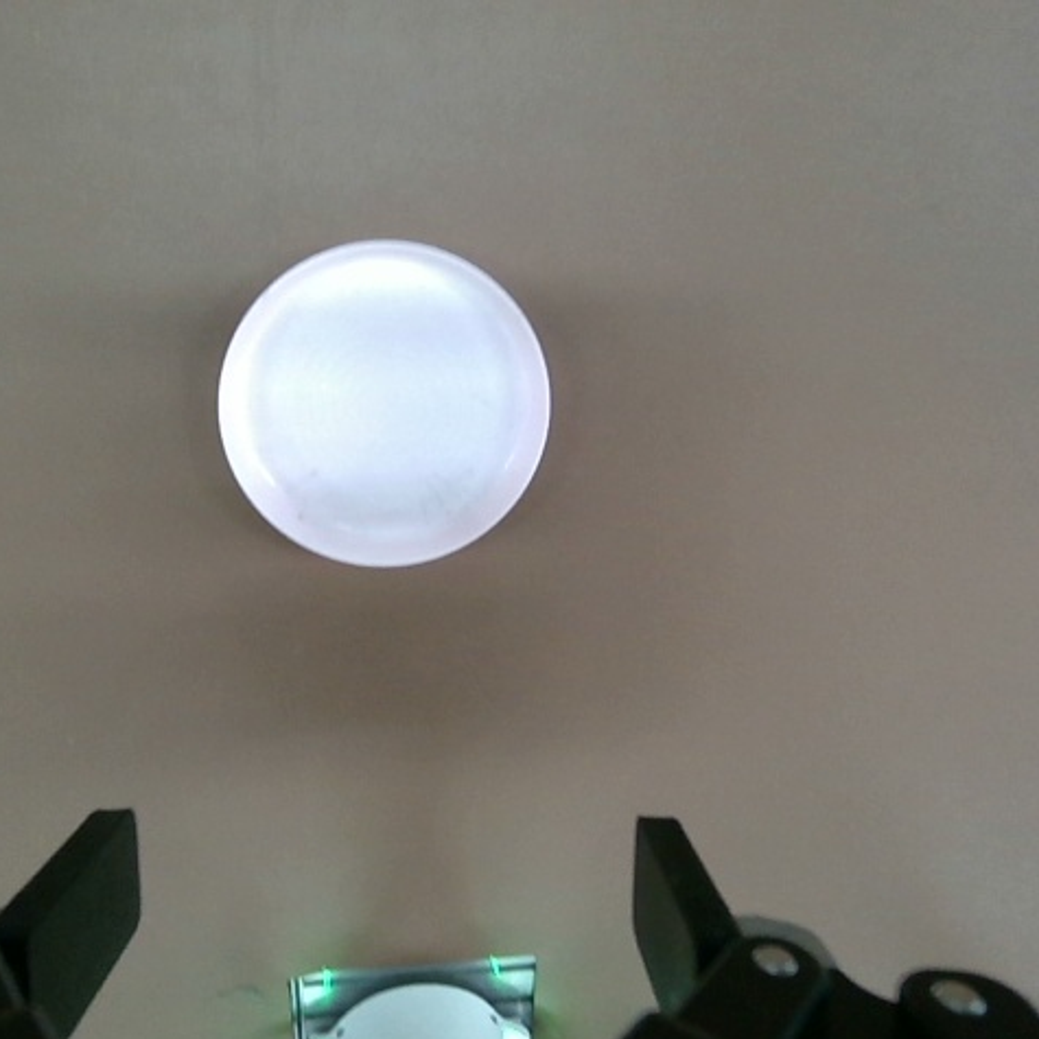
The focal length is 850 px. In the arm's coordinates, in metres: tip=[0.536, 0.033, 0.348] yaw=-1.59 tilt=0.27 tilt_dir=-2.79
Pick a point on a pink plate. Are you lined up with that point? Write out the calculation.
Pink plate: at (386, 401)
Going straight down, the gripper lands at: (362, 415)
Gap right in the picture ≈ 0.014 m
Gap up in the picture ≈ 0.008 m
Picture right, in the arm's axes = (cos(yaw), sin(yaw)) = (cos(-1.59), sin(-1.59)) = (-0.019, -1.000)
Picture up, in the arm's axes = (-sin(yaw), cos(yaw)) = (1.000, -0.019)
Move = gap right * picture right + gap up * picture up = 0.014 * (-0.019, -1.000) + 0.008 * (1.000, -0.019) = (0.008, -0.014) m
Target = tip + move = (0.536, 0.033) + (0.008, -0.014) = (0.544, 0.019) m
Length of the move = sqrt(0.008^2 + (-0.014)^2) = 0.016 m
Lined up (within 0.02 m)? 0.016 < 0.02, so yes
